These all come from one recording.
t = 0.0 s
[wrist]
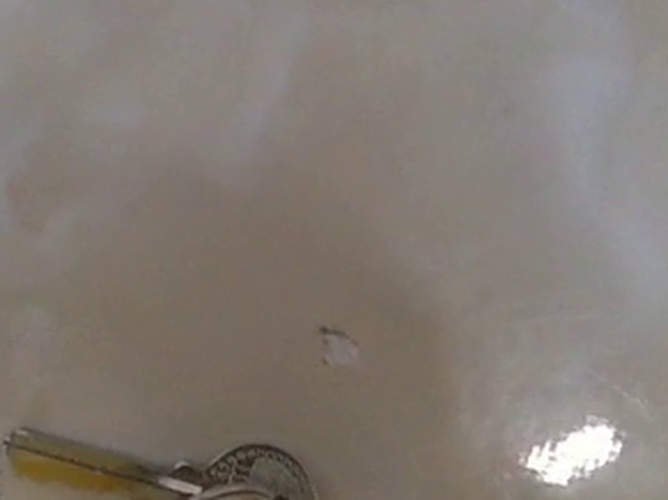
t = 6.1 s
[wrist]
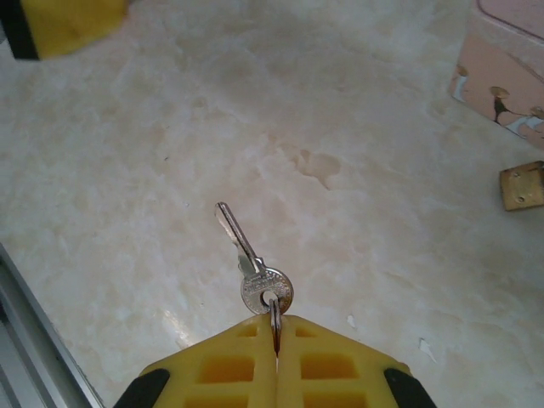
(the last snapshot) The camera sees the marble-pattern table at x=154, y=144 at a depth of 35cm.
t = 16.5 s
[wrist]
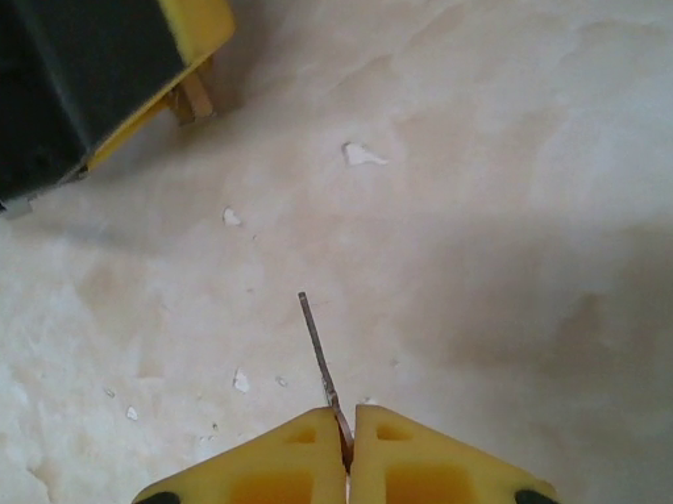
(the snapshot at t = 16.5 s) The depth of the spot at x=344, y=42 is 16cm.
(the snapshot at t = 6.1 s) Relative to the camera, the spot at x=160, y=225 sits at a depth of 32cm.
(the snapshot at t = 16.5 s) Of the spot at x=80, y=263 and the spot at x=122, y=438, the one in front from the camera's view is the spot at x=122, y=438.
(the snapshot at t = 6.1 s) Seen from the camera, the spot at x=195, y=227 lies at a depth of 31cm.
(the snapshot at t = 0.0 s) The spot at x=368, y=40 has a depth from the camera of 10cm.
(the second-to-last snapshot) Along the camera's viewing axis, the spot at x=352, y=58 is 31cm out.
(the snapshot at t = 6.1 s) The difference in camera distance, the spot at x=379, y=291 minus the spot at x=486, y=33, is 5cm.
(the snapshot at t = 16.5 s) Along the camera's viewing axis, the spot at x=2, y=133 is 12cm out.
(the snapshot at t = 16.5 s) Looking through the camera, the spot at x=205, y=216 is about 19cm away.
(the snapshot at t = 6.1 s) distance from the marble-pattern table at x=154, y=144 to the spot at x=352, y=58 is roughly 22cm
